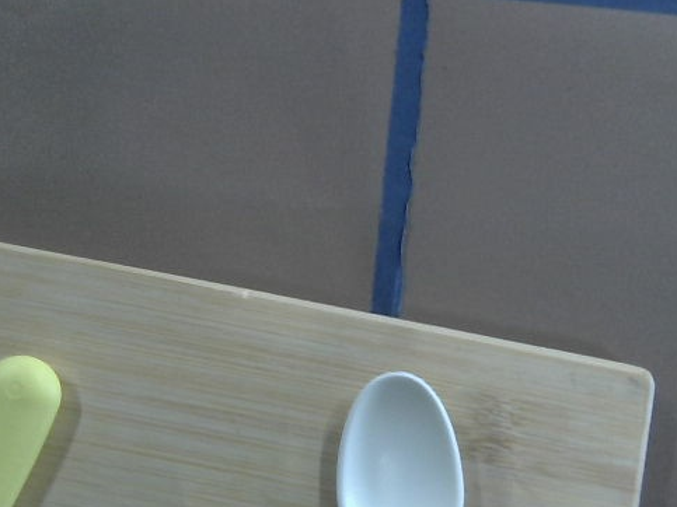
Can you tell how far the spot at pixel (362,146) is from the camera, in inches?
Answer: About 8 inches
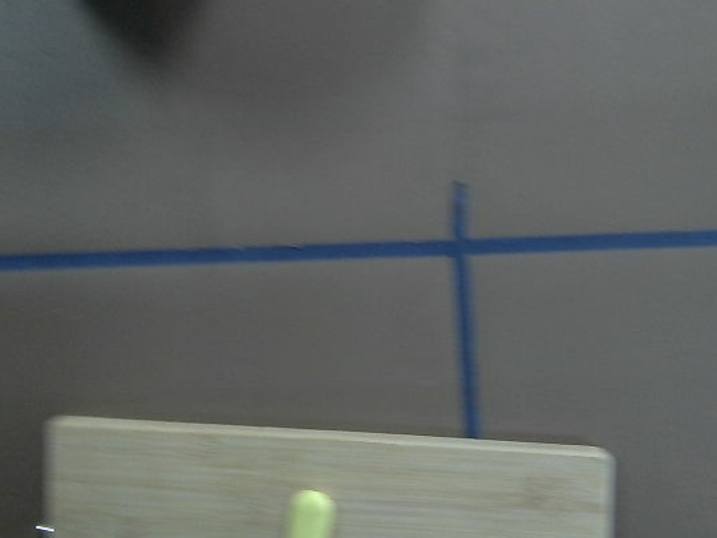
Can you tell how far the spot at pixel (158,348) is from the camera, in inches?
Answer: About 15 inches
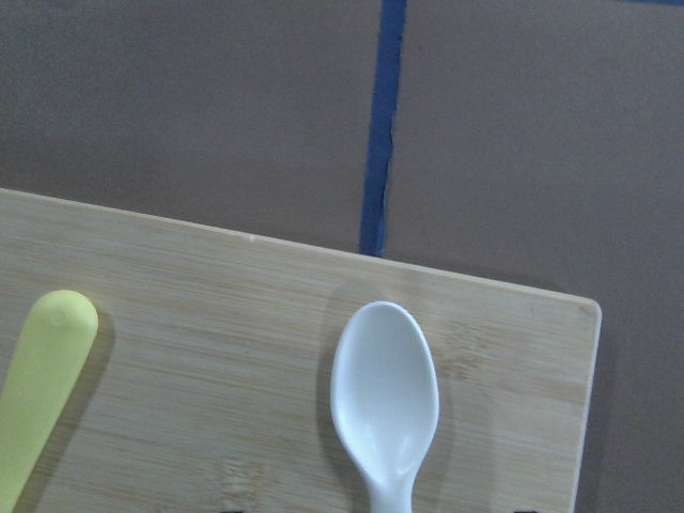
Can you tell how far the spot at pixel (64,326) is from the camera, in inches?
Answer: About 6 inches
